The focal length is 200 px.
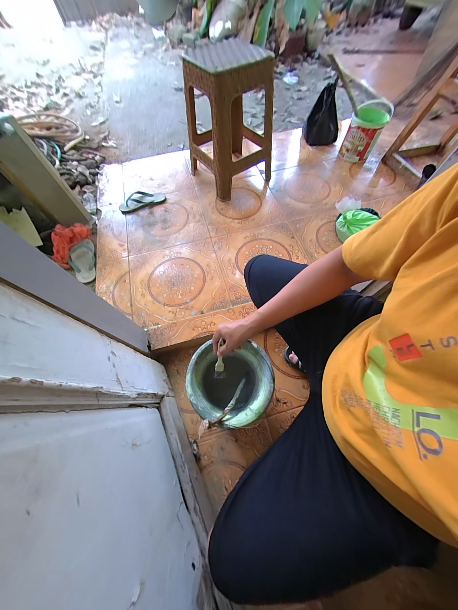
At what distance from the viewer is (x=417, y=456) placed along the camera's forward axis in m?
0.21

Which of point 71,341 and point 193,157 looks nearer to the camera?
point 71,341

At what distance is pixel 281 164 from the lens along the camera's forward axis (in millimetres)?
1208

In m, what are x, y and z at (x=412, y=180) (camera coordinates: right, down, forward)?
(0.973, -0.664, 1.074)

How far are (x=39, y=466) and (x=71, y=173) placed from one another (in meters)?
1.57

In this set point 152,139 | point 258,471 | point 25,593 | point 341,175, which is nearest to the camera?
point 25,593

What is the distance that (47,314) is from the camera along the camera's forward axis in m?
0.28

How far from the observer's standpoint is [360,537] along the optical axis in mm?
335

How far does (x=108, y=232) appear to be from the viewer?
1024 millimetres

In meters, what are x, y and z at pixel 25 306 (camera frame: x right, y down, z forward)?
(-0.249, 0.002, 0.247)

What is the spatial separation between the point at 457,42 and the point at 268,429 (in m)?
2.36

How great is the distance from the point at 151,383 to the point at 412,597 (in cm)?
84.4

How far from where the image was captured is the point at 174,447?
51.4 centimetres

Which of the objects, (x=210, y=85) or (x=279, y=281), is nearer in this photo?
(x=279, y=281)

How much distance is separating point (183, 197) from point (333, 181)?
84.3cm

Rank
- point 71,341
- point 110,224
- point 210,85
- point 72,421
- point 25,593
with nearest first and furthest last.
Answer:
point 25,593
point 72,421
point 71,341
point 210,85
point 110,224

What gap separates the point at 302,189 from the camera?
1085mm

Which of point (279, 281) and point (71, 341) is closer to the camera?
point (71, 341)

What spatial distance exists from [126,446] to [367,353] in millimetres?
402

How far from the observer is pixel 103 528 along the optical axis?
0.22m

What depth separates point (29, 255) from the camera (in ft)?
2.89

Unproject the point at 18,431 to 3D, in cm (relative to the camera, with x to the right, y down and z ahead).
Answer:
(-19.6, 11.8, 18.8)

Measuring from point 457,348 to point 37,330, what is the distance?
17.36 inches
